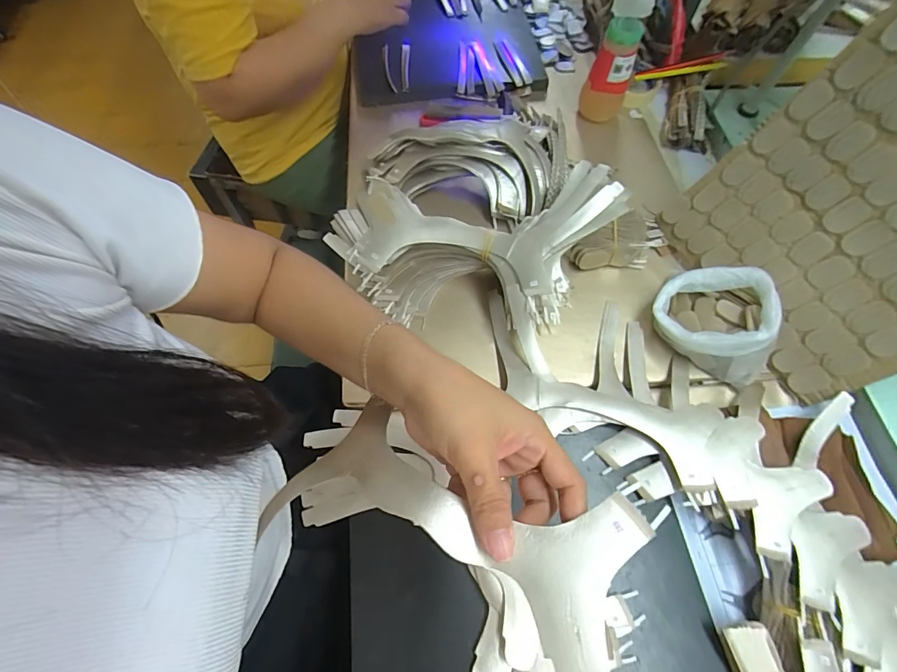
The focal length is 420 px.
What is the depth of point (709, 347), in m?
0.435
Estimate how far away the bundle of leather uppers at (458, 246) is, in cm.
49.6
